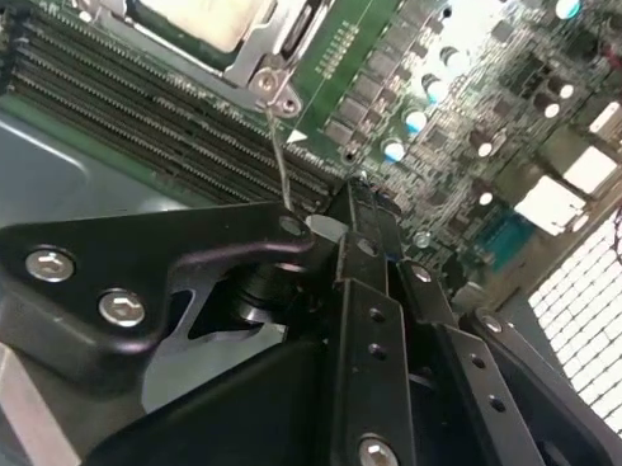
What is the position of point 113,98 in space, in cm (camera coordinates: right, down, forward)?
(-7.8, -5.4, 20.3)

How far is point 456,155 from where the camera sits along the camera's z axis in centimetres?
20.9

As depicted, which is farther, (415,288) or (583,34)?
(583,34)

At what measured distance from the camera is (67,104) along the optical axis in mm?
204

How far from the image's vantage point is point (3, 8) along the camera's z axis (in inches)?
6.96

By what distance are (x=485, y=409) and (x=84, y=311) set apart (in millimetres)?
61

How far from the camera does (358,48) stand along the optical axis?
190 mm

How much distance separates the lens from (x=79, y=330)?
6.4 cm

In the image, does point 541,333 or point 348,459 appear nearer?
point 348,459

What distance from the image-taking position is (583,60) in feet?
0.610

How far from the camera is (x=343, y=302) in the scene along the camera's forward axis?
92 millimetres

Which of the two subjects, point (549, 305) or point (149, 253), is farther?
point (549, 305)

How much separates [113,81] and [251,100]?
5.4cm

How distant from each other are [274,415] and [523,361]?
2.42 inches

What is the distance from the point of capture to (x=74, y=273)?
72mm

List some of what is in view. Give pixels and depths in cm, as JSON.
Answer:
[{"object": "thin lever", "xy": [279, 159], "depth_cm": 21.1}, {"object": "lowered cover", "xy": [298, 31], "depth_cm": 18.4}]

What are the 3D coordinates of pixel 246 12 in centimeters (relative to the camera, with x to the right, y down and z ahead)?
(-2.3, -7.8, 17.9)
